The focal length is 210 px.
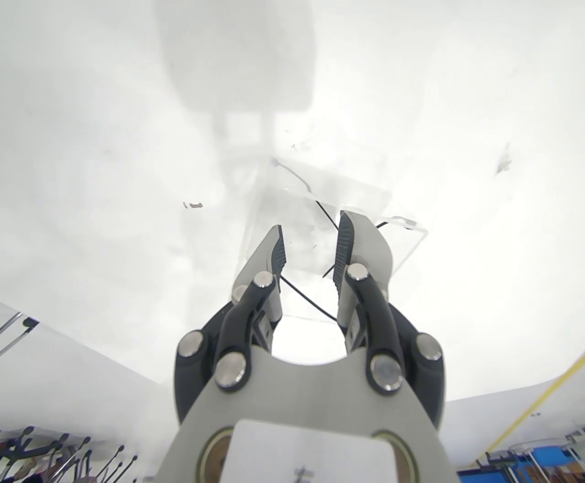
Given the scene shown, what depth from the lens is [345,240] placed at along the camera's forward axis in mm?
104

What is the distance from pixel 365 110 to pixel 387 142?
2.3cm

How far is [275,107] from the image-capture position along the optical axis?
4.29 inches

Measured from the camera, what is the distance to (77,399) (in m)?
1.76

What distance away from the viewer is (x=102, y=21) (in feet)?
0.28

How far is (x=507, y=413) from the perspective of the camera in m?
2.61

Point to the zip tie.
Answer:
(302, 295)

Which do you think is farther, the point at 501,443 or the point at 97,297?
the point at 501,443

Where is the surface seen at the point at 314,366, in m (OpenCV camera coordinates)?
(0.001, 0.042, 0.061)

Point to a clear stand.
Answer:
(366, 192)

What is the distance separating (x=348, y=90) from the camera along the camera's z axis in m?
0.11

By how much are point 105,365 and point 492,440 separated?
5.35 metres

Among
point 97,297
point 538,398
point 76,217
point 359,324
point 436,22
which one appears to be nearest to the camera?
point 359,324

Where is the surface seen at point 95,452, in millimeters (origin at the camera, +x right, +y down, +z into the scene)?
(-2606, 2750, 2419)

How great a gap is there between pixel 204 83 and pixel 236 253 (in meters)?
0.11

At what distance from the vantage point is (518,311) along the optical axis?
0.23 m

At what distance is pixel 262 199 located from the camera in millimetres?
138

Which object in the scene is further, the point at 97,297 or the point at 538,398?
the point at 538,398

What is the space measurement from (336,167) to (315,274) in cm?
9.7
